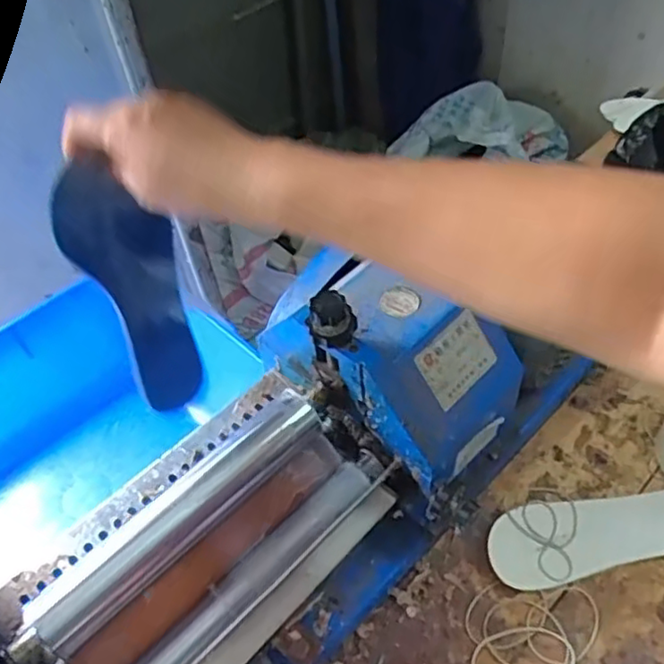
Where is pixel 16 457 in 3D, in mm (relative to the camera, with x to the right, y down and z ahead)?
(-541, 216, 1118)

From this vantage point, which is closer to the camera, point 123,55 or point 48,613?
point 48,613

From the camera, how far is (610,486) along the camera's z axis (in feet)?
2.265

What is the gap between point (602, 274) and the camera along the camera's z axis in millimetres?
289

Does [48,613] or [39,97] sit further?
[39,97]

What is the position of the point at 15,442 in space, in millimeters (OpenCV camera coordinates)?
(-542, 189, 1116)

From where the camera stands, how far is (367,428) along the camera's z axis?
1.924ft

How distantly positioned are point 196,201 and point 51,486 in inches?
32.96

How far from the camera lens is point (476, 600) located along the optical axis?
0.627 metres

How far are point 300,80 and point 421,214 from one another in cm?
153.7

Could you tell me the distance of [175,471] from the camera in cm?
60.6

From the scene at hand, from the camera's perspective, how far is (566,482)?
27.50 inches

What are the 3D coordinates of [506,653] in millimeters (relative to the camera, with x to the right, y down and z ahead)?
(159, 292, 592)

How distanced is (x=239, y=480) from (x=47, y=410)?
735 millimetres

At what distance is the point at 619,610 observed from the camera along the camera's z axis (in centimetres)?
60.8

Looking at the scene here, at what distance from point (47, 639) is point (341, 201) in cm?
36.2

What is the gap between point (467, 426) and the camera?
0.623 metres

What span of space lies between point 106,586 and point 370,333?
0.945ft

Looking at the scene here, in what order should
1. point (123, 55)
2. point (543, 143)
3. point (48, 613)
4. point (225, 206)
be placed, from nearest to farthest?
point (225, 206) → point (48, 613) → point (123, 55) → point (543, 143)

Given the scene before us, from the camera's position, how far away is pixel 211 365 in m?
1.039

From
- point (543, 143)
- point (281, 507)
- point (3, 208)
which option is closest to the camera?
point (281, 507)

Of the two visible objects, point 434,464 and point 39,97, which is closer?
point 434,464

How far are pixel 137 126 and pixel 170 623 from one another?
0.377 meters
